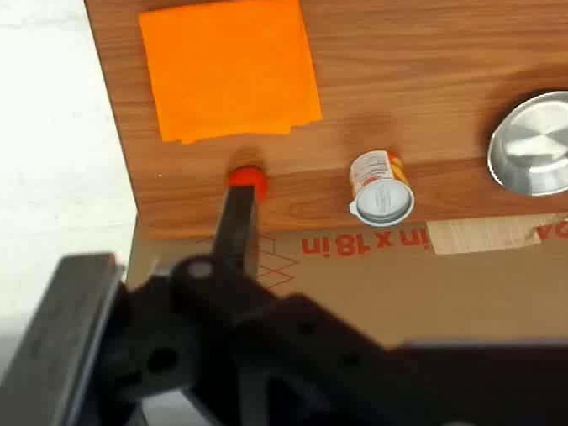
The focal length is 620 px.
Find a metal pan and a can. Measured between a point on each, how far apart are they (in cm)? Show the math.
Metal pan: pixel (549, 144), depth ≈ 66.1 cm
Can: pixel (383, 190), depth ≈ 63.1 cm
Difference in the image plane ≈ 18.7 cm
Depth difference = 66.1 - 63.1 = 3.0 cm
Total distance = √(difference in the image plane² + depth difference²) = √(18.7² + 3.0²) = 18.9 cm
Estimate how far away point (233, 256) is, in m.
0.12
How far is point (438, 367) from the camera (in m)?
0.09
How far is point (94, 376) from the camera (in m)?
0.09
